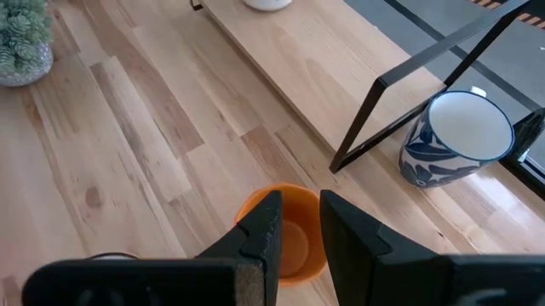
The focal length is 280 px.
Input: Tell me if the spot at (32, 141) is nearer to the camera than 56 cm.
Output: Yes
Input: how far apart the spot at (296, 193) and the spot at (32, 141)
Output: 38 cm
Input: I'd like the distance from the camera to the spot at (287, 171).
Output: 37 cm
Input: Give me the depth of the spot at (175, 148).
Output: 38 cm
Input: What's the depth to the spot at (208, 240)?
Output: 33 cm
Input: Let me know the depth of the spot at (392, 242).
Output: 6 cm
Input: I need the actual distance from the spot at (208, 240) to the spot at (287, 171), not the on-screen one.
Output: 13 cm
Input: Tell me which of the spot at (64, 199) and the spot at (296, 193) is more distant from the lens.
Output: The spot at (64, 199)
